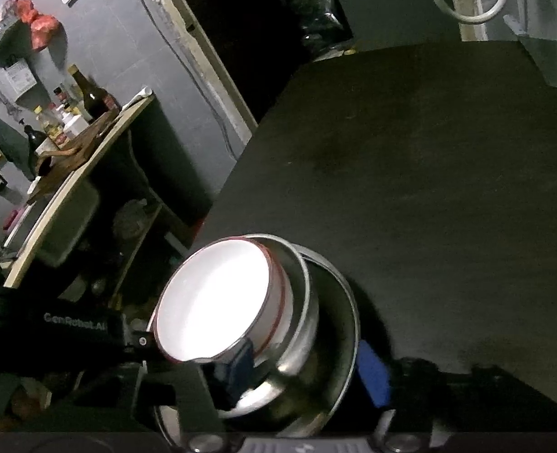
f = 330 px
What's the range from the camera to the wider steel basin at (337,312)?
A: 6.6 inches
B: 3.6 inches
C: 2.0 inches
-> A: 6.6 inches
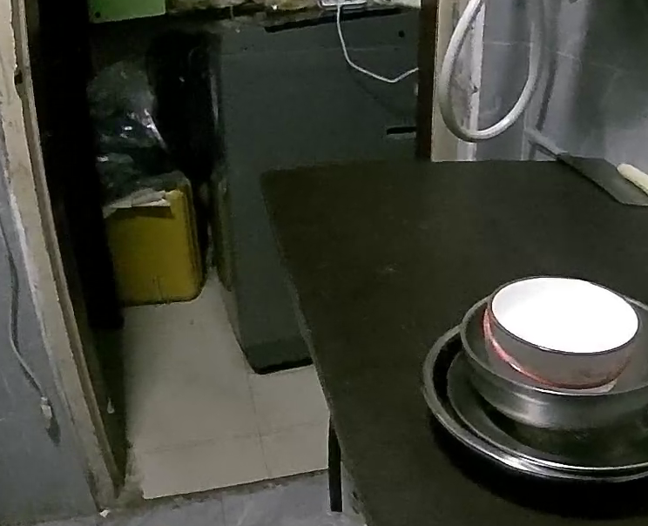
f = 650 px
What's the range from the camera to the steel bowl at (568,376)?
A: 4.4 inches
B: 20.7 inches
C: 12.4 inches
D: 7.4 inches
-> C: 12.4 inches
